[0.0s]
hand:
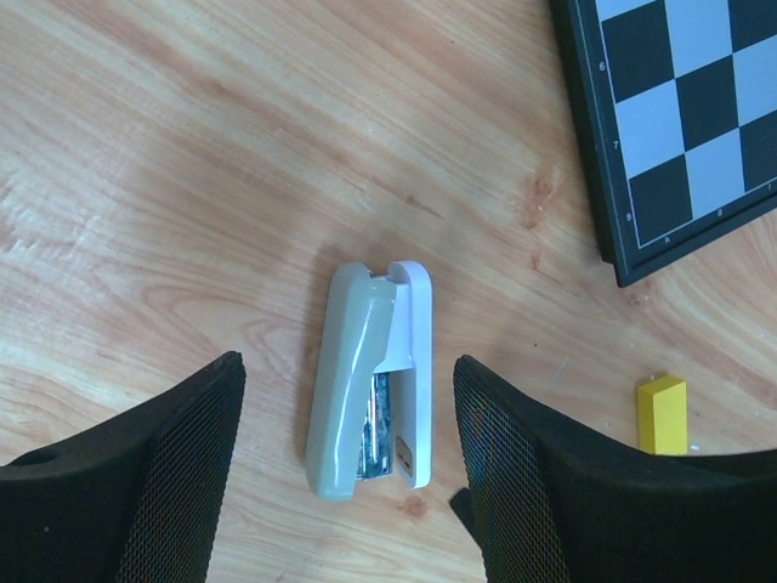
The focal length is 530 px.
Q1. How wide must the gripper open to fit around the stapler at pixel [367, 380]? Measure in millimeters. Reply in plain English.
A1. 51 mm or so.

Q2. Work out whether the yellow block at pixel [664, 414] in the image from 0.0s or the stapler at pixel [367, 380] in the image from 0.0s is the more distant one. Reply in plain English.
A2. My answer is the yellow block.

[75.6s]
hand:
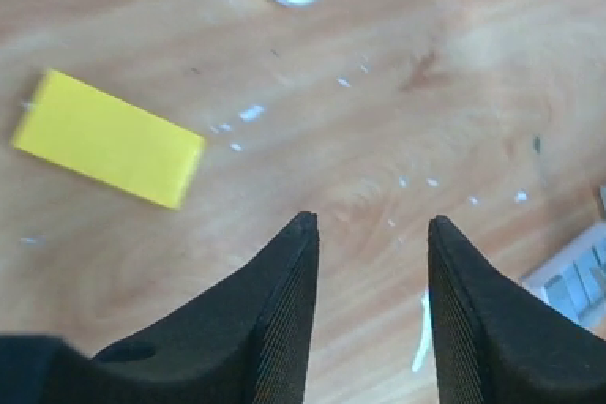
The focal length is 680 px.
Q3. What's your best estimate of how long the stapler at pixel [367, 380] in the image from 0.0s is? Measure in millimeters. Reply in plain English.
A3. I'd put the stapler at pixel [367, 380] in the image from 0.0s at 93 mm.

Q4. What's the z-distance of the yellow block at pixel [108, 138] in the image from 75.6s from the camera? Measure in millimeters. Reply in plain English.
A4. Estimated at 201 mm.

